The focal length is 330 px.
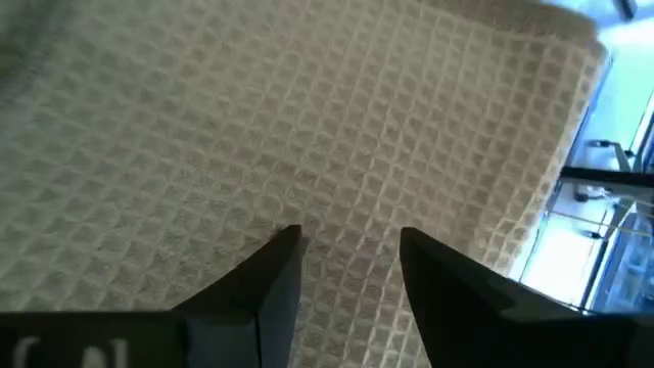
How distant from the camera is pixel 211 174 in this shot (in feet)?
0.35

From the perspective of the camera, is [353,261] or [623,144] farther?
[623,144]

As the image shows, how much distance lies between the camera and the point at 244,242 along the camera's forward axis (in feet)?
0.36

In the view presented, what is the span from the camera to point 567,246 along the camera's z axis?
6.679 ft

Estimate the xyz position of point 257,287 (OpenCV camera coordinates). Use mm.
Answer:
(-13, 20, 64)

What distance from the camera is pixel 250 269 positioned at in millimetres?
72

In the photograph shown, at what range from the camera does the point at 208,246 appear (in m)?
0.11

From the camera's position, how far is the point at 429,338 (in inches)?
3.44

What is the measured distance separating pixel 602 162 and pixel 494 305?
2648 millimetres

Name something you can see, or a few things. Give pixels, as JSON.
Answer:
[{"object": "light grey waffle-weave towel", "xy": [327, 122]}]

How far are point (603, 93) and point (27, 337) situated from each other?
2691 millimetres

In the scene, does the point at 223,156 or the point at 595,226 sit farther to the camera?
the point at 595,226

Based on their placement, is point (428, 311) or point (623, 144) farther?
point (623, 144)

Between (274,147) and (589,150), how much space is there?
2.50 metres

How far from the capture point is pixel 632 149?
218.0cm

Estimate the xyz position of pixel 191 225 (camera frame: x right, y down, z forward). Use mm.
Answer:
(-43, 14, 106)

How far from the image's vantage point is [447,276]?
76mm
